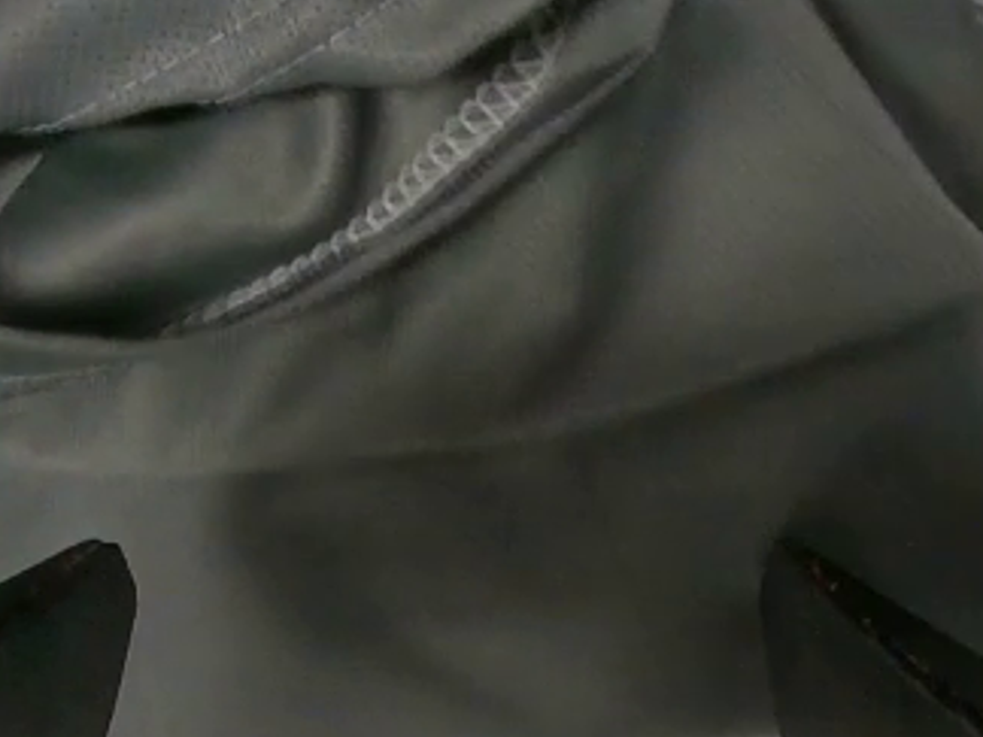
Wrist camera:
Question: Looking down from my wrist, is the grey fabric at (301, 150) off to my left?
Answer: Yes

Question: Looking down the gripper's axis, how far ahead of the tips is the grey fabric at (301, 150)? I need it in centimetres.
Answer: 4

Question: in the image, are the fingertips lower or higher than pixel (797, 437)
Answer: Lower

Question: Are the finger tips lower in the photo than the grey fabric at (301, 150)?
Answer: Yes

